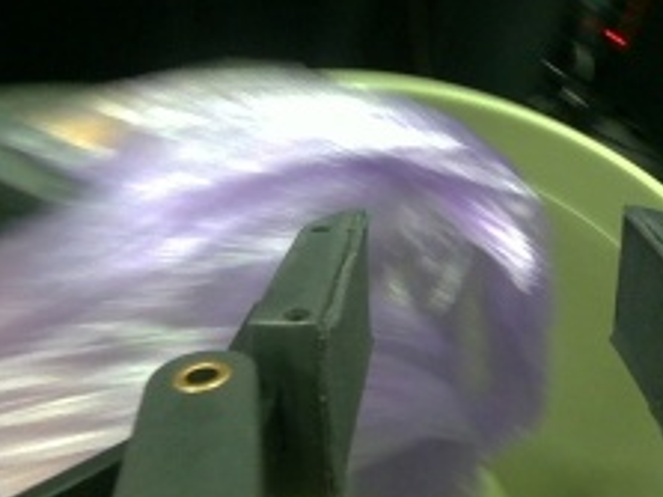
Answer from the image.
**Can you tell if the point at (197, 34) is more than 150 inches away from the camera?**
No

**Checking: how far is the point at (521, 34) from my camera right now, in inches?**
56.7

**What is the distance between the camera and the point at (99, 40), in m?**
1.476

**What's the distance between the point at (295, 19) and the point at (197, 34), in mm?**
243

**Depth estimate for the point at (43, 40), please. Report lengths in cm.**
142.8

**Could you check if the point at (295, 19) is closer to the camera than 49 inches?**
No

